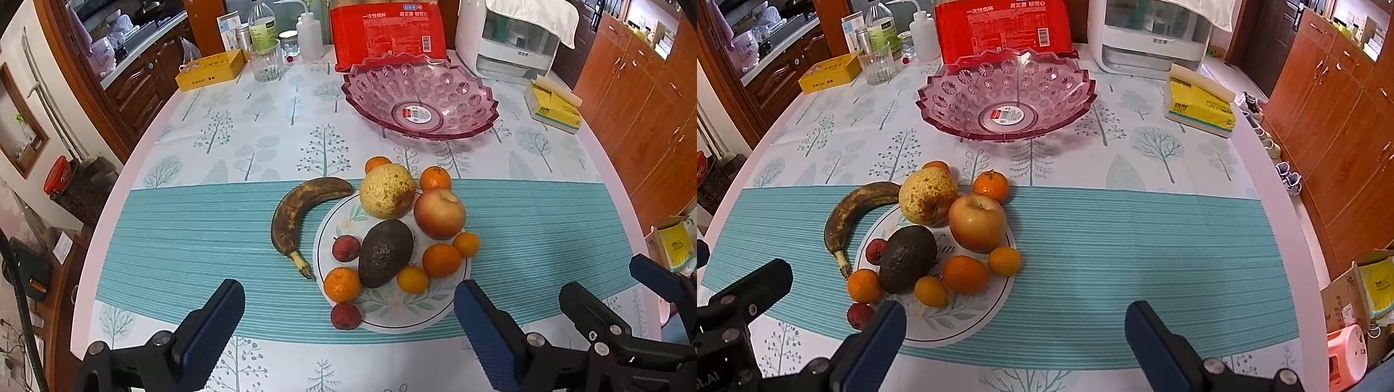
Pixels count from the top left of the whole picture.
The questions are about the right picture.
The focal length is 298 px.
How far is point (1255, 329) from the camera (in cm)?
26.1
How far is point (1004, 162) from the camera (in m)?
0.423
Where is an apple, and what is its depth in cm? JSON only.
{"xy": [977, 222], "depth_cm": 30.4}
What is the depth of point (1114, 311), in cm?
29.7
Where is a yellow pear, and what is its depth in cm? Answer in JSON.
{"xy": [928, 195], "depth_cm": 32.2}
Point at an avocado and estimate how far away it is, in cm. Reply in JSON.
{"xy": [908, 258], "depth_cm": 29.4}
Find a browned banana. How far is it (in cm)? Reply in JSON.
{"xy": [852, 214], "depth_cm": 36.0}
